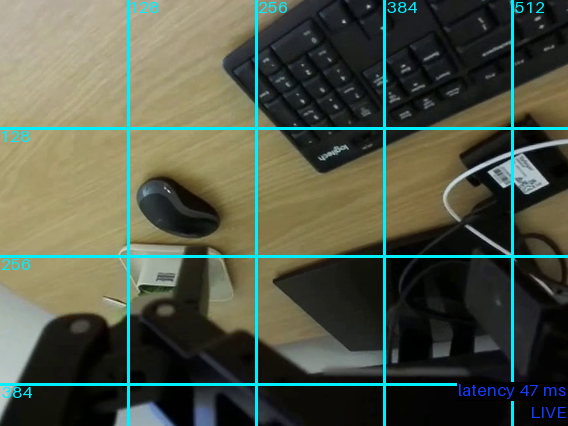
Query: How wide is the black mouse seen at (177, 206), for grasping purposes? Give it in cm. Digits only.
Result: 5.4
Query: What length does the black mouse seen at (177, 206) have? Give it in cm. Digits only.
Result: 9.7
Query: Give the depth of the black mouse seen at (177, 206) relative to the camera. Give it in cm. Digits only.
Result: 51.6
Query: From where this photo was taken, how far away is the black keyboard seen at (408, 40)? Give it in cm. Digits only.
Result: 34.6
